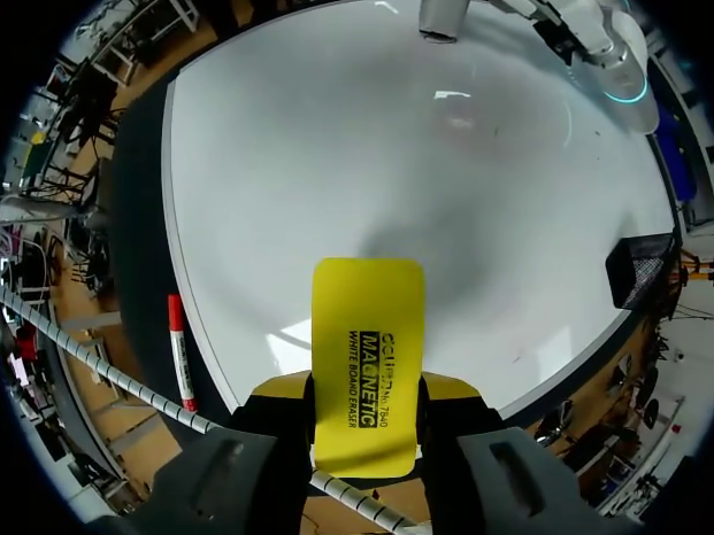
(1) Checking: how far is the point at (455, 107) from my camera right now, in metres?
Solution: About 0.184 metres
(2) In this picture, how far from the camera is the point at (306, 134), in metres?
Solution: About 0.191 metres
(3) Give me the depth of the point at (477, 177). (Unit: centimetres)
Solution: About 18.2 centimetres
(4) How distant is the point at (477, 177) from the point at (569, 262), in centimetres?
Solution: About 13.3 centimetres
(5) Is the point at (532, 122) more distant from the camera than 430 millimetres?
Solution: No
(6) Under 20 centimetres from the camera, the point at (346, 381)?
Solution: Yes
